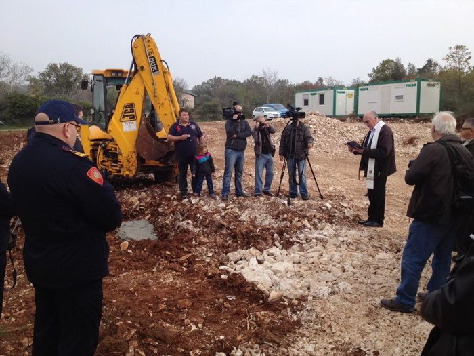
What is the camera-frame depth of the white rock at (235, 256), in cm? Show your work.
Edge pixels: (228, 258), (242, 254)
Actual size across the view: about 20.0 cm
Size in the image = sqrt((242 - 228)^2 + (258 - 254)^2) = 15 px
Focal length: about 410 px
Distance from the camera = focal length * actual size / size in the image = 410 * 20.0 / 15 = 546.7 cm
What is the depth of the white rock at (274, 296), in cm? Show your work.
Edge pixels: (268, 296), (282, 296)
Actual size across the view: about 14.9 cm
Size in the image = 282 - 268 = 14 px
Distance from the camera = focal length * actual size / size in the image = 410 * 14.9 / 14 = 436.4 cm
